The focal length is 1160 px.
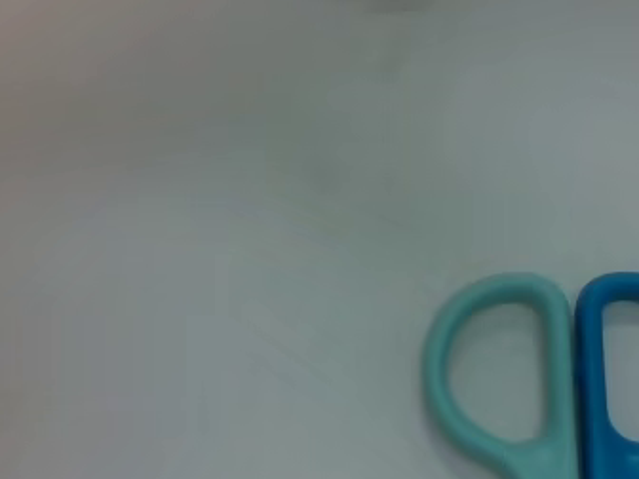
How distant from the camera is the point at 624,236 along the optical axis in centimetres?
21.7

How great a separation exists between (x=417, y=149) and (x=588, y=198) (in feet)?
0.112

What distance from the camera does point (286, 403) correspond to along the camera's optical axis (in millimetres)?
213

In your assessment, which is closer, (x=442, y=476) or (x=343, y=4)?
(x=442, y=476)

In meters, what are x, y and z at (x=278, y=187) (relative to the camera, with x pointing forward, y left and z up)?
(0.227, 0.008, 0.010)

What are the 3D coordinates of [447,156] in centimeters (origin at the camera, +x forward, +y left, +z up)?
(22.6, -2.5, 1.6)

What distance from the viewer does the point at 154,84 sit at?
23.6 centimetres

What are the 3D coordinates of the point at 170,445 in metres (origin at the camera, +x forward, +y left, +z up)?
(0.212, 0.027, -0.038)

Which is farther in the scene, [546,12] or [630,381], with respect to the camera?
[546,12]

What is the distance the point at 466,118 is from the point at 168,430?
8.3cm

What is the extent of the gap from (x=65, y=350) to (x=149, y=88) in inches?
2.19

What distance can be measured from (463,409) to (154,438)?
0.057m

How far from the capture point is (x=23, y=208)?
0.753 ft

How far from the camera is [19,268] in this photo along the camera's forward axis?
22.6 cm

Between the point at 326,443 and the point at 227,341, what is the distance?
0.027 metres

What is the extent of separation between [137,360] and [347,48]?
0.075 m

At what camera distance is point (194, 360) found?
0.217 metres

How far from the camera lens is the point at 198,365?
0.217 m

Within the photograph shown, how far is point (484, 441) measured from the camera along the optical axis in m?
0.203

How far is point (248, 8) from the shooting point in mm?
239
